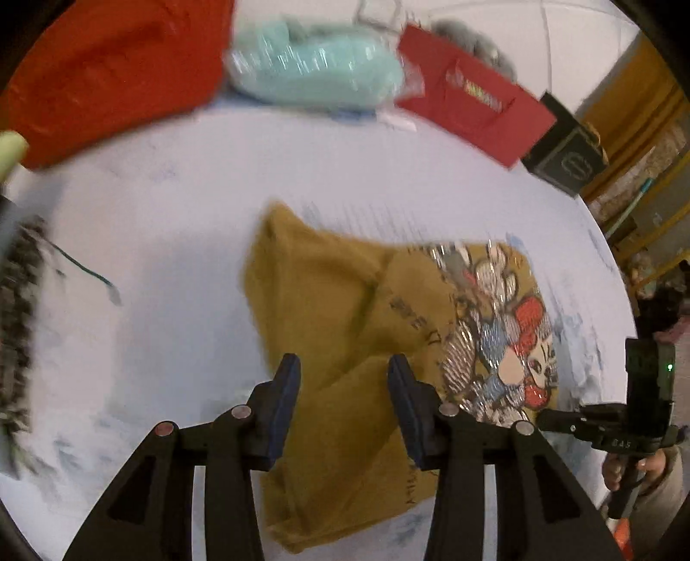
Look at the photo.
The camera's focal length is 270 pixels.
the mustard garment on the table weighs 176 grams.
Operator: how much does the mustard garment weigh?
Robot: it weighs 176 grams.
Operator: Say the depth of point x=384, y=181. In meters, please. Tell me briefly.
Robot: I'd say 0.255 meters.
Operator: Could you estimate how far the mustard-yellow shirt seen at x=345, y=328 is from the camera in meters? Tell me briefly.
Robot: About 0.166 meters from the camera.
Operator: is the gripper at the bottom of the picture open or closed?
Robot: it's open, with a gap between its two fingers.
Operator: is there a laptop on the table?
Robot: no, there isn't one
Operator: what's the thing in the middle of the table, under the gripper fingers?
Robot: a mustard cloth garment with cartoon prints
